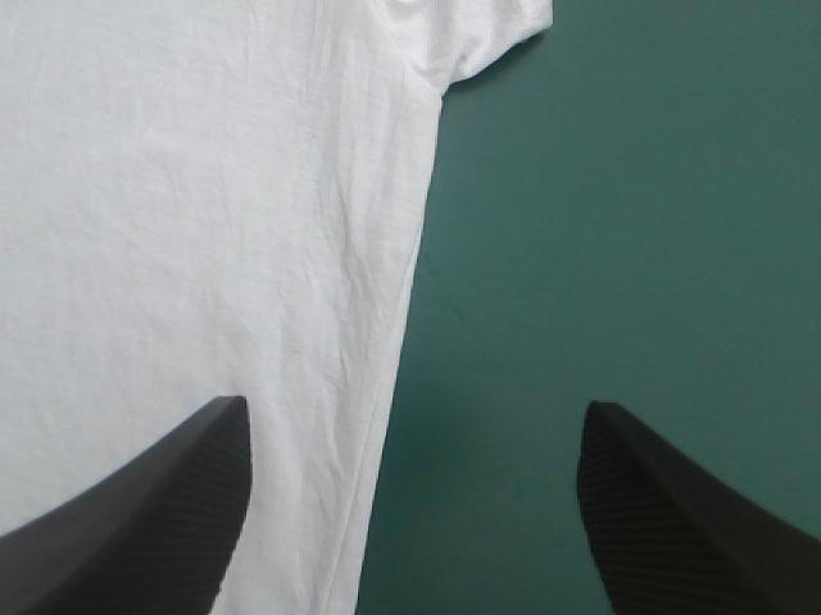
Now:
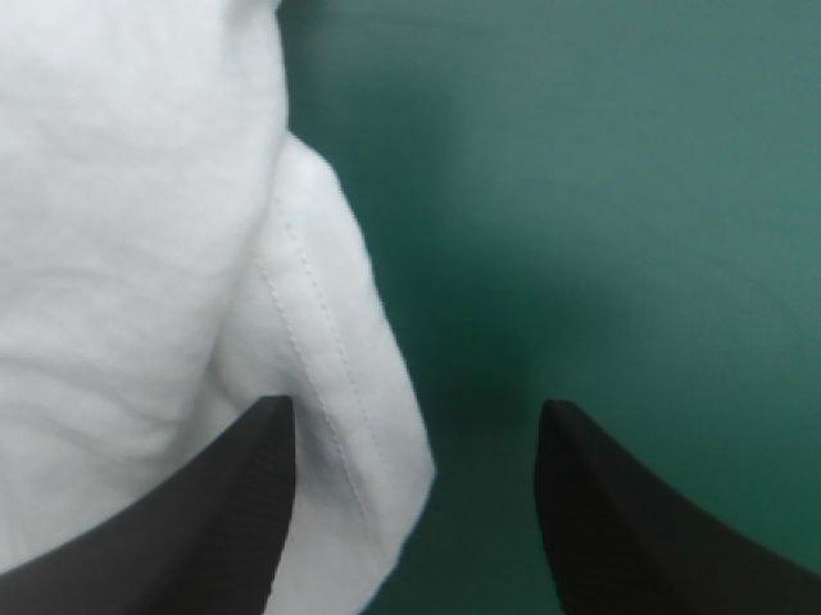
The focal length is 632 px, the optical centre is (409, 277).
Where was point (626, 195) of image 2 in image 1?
[567, 232]
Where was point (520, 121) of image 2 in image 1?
[516, 197]
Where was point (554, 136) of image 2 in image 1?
[532, 205]
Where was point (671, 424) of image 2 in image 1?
[599, 349]
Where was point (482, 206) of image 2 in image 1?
[500, 233]
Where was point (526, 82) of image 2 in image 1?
[519, 182]
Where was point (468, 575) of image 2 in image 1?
[494, 437]
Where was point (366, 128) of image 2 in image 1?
[448, 196]
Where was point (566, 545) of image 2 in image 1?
on the gripper
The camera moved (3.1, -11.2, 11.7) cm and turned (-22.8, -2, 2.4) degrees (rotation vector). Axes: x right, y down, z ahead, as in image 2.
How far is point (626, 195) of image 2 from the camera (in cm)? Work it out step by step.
Match in image 1: (567, 232)
Lens distortion: small
Corrected for the turn = (567, 232) rotated by (22.8, 2, -2.4) degrees = (604, -54)
Disparity in y = -54 − 195 = -249 px
Pixels from centre = -54 − 277 = -331 px
Depth = (focal length × move down − pixels from centre × move ahead) ÷ disparity = (632 × (-11.2) − (-331) × 11.7) ÷ (-249) = (-7078.4 − (-3872.7)) ÷ (-249) = -3205.7 ÷ (-249) = 12.9 cm
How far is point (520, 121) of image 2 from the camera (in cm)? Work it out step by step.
Match in image 1: (516, 197)
Lens distortion: small
Corrected for the turn = (516, 197) rotated by (22.8, 2, -2.4) degrees = (547, -96)
Disparity in y = -96 − 121 = -217 px
Pixels from centre = -96 − 277 = -373 px
Depth = (focal length × move down − pixels from centre × move ahead) ÷ disparity = (632 × (-11.2) − (-373) × 11.7) ÷ (-217) = (-7078.4 − (-4364.1)) ÷ (-217) = -2714.3 ÷ (-217) = 12.5 cm
